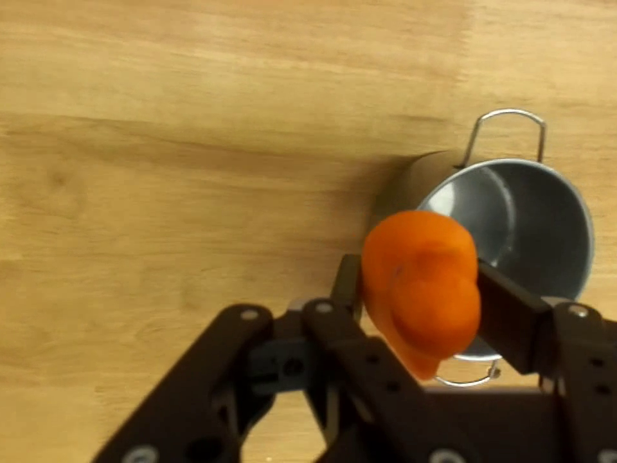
camera proximity the point at (177, 372) vs the round silver metal pot near (530, 222):
the point at (177, 372)
depth to the point at (599, 53):
25.5 centimeters
the point at (556, 390) camera distance:
9.0 centimeters
